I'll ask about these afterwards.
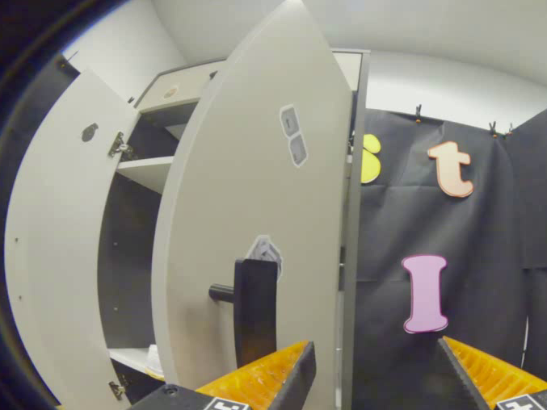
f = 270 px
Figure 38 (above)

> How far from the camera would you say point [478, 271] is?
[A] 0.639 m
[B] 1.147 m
A
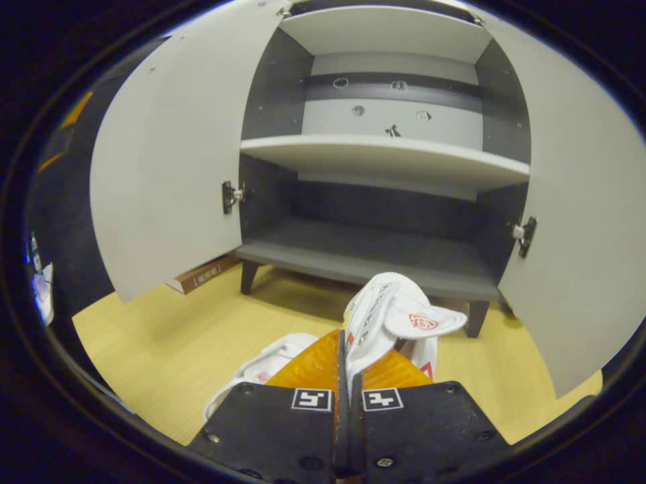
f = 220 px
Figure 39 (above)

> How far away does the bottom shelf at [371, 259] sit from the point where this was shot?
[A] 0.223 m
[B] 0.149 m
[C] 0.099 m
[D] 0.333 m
D
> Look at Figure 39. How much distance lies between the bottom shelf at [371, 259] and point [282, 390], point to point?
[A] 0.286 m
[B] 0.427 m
A
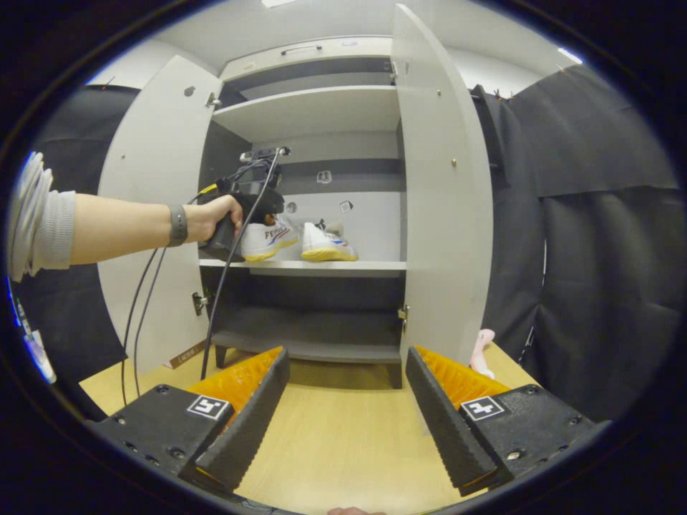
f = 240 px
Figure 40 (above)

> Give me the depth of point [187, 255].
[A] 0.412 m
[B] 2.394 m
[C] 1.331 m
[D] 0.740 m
A
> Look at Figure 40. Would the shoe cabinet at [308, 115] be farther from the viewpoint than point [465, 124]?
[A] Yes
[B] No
A
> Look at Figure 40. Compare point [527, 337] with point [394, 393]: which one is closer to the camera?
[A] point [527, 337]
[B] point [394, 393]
B
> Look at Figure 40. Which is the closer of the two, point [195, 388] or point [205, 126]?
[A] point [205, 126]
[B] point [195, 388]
B
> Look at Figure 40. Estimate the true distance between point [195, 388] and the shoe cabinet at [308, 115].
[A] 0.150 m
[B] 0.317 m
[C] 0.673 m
C
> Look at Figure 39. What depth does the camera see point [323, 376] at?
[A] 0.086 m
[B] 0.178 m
A
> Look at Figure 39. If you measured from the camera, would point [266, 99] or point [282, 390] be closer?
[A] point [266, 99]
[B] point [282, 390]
B
